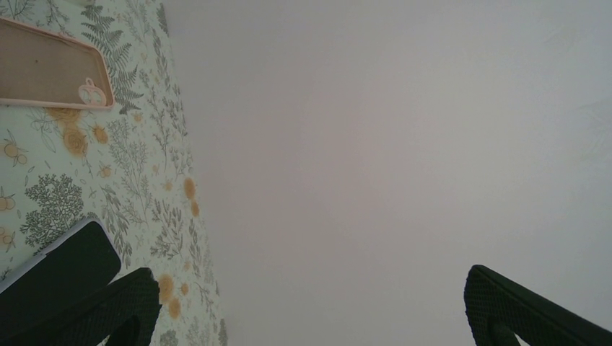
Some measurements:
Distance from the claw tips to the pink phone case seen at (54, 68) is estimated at 373 mm.
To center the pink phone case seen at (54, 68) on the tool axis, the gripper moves 270 mm left and 36 mm up.
